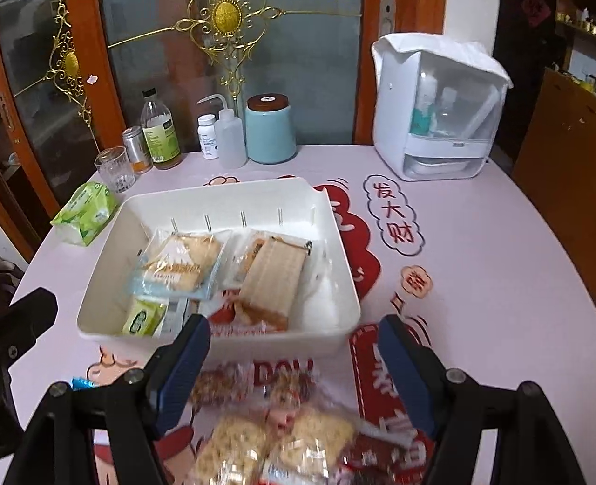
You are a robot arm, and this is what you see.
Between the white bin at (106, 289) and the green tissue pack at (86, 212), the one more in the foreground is the white bin.
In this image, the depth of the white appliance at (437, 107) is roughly 0.453 metres.
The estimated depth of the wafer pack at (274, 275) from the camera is 0.321 metres.
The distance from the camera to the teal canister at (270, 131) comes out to 0.541 metres.
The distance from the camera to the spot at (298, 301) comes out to 0.360 metres.
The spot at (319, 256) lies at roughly 0.380 metres from the camera.
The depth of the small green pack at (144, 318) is 0.323 metres.
